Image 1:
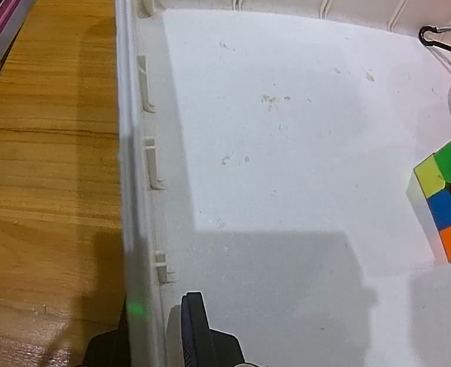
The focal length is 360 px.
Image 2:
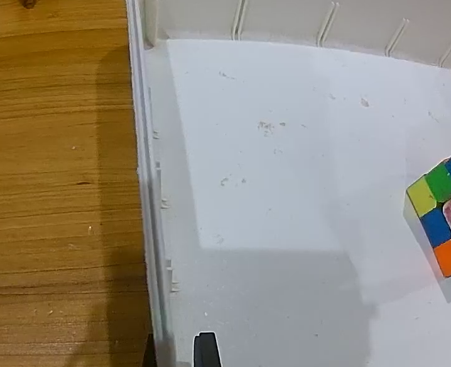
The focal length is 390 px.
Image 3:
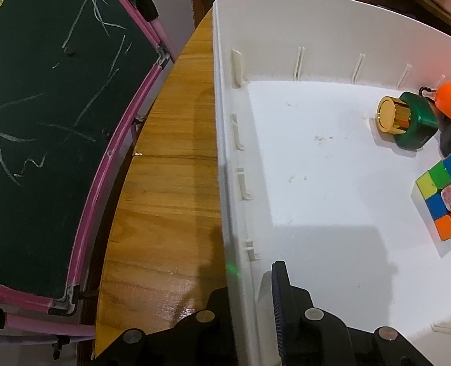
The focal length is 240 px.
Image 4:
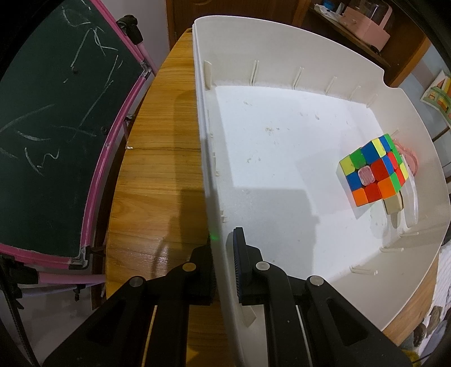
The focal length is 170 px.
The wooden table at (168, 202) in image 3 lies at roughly 0.156 metres from the camera.
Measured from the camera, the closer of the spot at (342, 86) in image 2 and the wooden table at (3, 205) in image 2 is the wooden table at (3, 205) in image 2.
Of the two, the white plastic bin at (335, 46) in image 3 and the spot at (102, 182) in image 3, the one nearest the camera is the white plastic bin at (335, 46) in image 3.
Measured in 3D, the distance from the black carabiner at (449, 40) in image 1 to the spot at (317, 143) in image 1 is 0.192 metres.
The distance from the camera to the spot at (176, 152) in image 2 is 0.186 metres.
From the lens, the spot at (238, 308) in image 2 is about 0.158 metres away.
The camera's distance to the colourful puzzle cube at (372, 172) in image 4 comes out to 0.121 metres.
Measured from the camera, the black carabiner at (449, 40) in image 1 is 0.244 metres away.
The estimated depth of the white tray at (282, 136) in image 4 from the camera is 0.162 metres.
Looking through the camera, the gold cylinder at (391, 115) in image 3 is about 0.144 metres away.
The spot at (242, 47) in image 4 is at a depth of 0.132 metres.
